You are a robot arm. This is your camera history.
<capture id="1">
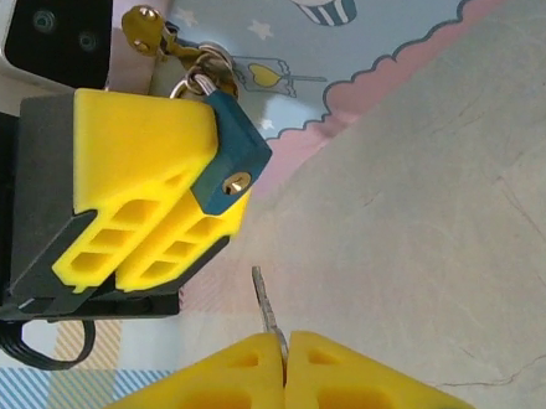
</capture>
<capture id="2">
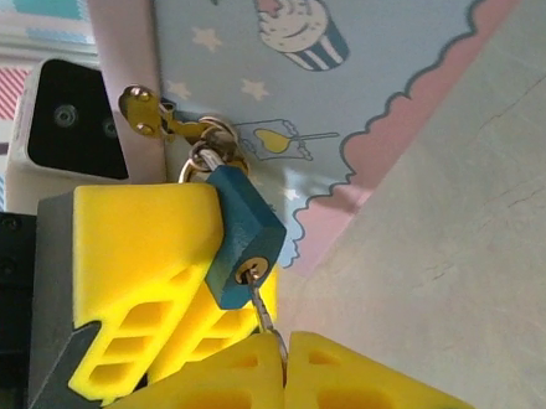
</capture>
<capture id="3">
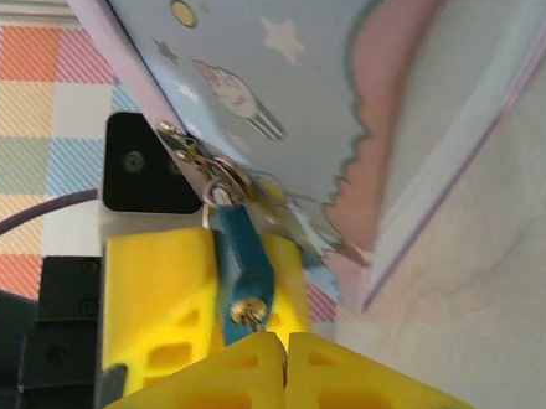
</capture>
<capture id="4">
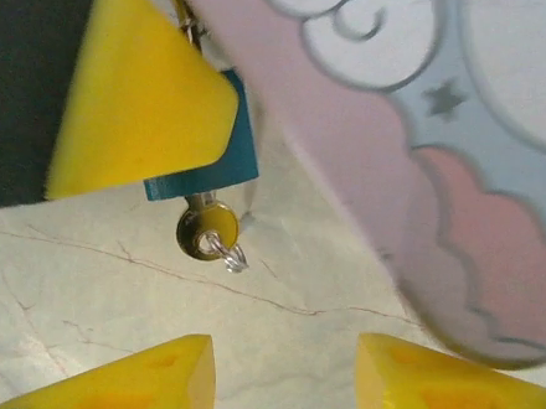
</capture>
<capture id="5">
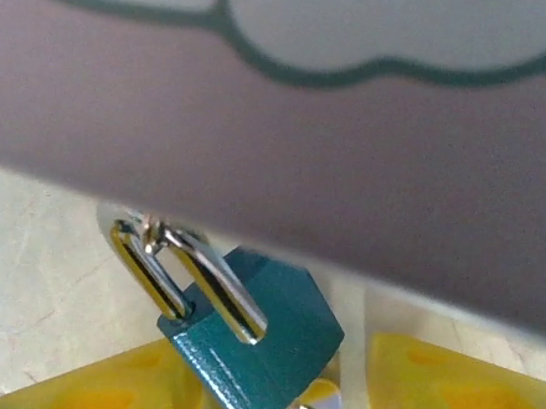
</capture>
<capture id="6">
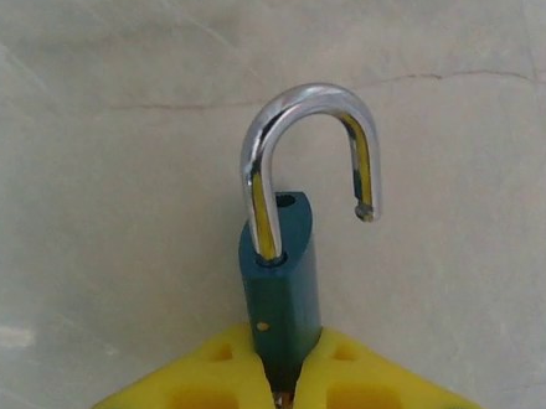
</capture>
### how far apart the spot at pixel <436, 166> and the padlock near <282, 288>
46mm

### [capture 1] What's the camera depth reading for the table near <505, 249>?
147mm

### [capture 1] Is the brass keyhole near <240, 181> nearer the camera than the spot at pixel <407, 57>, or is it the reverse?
the spot at pixel <407, 57>

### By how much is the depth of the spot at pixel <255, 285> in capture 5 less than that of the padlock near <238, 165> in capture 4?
28mm

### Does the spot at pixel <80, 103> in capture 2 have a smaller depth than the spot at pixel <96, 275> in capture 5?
no

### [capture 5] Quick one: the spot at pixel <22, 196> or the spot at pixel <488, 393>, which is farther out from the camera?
the spot at pixel <22, 196>

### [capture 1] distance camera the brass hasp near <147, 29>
130mm

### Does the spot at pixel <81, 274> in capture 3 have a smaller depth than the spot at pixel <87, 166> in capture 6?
no

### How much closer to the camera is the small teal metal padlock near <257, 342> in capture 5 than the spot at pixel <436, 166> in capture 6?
26mm

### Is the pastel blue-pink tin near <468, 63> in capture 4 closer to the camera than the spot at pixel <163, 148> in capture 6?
yes

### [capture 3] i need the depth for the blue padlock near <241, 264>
105mm

